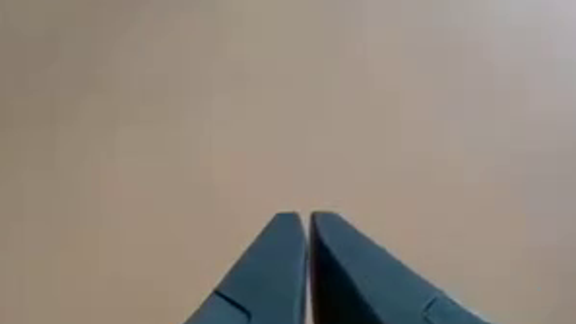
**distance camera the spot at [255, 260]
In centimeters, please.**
roughly 9 centimeters

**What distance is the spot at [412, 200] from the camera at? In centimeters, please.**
roughly 32 centimeters

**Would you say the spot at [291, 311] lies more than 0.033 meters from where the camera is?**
yes

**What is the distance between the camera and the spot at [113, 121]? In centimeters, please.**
roughly 41 centimeters

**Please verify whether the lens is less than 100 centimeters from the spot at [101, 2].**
yes

